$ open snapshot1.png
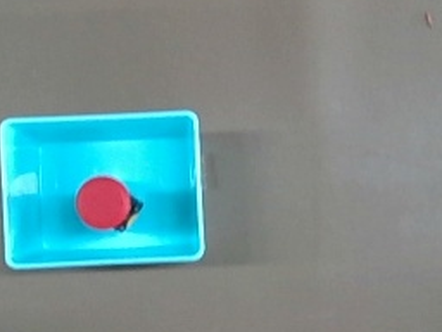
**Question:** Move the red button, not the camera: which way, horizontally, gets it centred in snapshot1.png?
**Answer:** right

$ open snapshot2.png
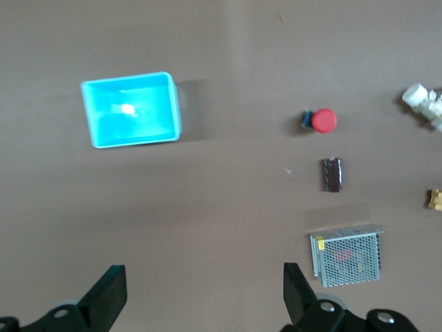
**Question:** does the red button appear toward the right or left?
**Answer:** right

